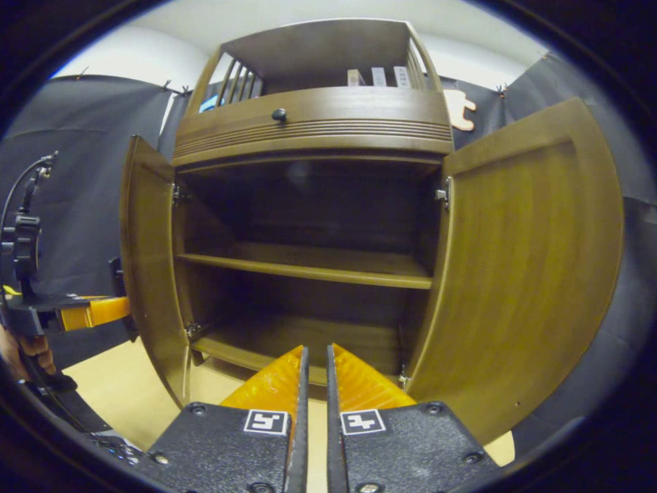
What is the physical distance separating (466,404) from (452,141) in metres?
0.42

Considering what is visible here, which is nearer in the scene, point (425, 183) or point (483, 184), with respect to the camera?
point (483, 184)

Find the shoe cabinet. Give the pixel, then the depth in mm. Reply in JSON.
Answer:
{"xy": [315, 129], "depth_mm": 336}

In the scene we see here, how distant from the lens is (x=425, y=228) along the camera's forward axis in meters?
0.46

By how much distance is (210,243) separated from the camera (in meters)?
0.57

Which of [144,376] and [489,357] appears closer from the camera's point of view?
[489,357]

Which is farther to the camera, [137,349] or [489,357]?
[137,349]

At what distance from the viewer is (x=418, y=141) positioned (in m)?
0.31

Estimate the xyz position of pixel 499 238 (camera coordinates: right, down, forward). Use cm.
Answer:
(17.1, -1.2, 18.7)

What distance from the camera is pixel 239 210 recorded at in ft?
2.23

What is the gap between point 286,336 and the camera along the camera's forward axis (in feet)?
2.04

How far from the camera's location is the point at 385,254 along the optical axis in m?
0.58

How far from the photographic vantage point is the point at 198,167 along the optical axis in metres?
0.40

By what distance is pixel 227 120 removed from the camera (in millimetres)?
373

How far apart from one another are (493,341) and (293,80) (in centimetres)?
105.7

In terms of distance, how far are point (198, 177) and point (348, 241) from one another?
455 millimetres

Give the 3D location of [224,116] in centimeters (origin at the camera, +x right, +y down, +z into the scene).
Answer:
(-20.9, -30.8, 37.4)

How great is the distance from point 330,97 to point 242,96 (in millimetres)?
531
